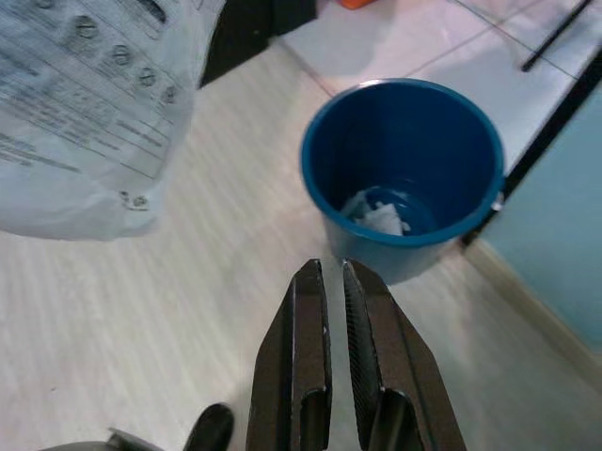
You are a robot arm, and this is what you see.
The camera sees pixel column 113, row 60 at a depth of 23.0 centimetres.
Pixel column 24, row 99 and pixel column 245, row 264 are 61.0 centimetres apart.
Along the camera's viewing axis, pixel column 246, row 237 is 82.1 centimetres out.
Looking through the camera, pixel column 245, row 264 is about 79.3 centimetres away.
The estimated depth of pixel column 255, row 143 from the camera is 93.2 centimetres.
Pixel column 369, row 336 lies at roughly 7.5 centimetres from the camera.
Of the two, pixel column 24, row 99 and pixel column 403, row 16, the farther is pixel column 403, row 16.
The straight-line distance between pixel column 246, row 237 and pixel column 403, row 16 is 77.8 centimetres.
